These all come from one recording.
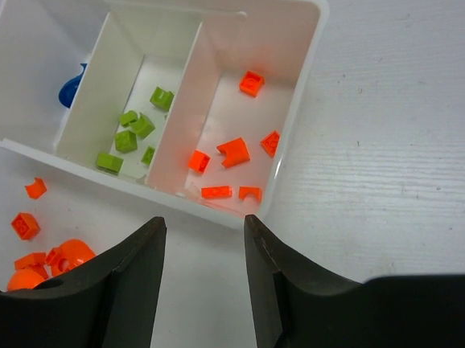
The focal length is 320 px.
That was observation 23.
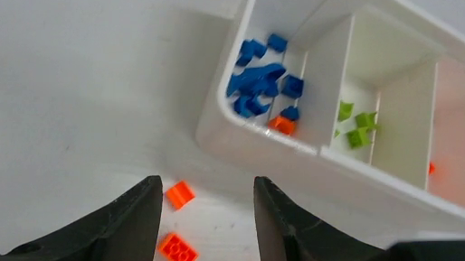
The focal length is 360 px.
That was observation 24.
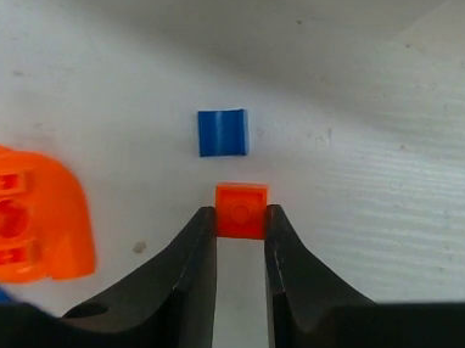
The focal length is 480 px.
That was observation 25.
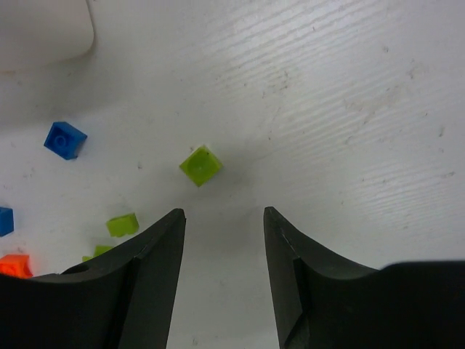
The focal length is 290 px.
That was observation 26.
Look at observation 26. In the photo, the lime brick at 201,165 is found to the left of the gripper.
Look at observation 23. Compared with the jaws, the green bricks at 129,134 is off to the left.
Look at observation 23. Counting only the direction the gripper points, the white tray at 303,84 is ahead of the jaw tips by 70 mm.
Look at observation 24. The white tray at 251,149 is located 83 mm from the end effector's fingertips.
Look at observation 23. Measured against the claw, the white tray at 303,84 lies right.
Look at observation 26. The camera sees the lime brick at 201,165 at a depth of 158 mm.
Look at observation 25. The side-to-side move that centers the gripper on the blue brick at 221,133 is 7 mm left.
